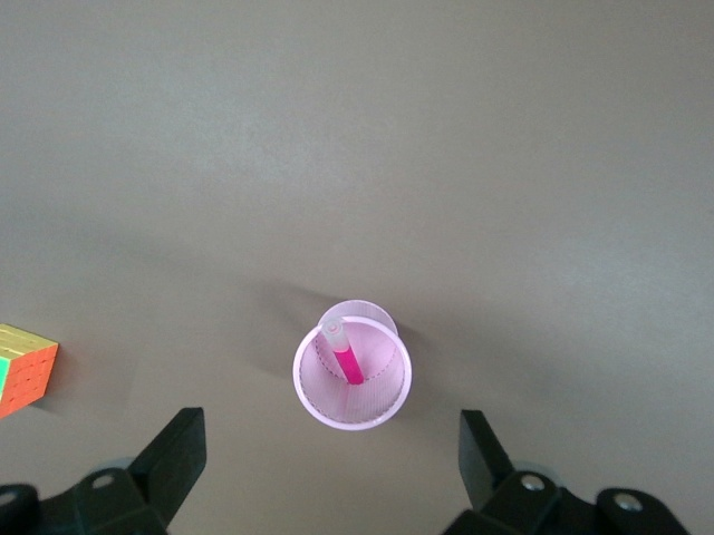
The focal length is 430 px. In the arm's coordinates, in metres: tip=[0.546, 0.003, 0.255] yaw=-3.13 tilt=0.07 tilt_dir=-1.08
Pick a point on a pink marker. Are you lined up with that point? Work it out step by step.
Pink marker: pixel (333, 331)
Spot straight below the gripper: (358, 331)
Offset right in the picture ≈ -0.014 m
Offset up in the picture ≈ 0.017 m
Picture right, in the arm's axes = (cos(yaw), sin(yaw)) = (cos(-3.13), sin(-3.13)) = (-1.000, -0.012)
Picture up, in the arm's axes = (-sin(yaw), cos(yaw)) = (0.012, -1.000)
Move = offset right * picture right + offset up * picture up = -0.014 * (-1.000, -0.012) + 0.017 * (0.012, -1.000) = (0.014, -0.017) m
Goal = tip + move = (0.546, 0.003) + (0.014, -0.017) = (0.560, -0.014) m
Distance to move = sqrt(0.014^2 + (-0.017)^2) = 0.022 m
Lined up (within 0.02 m)? 0.022 >= 0.02, so no
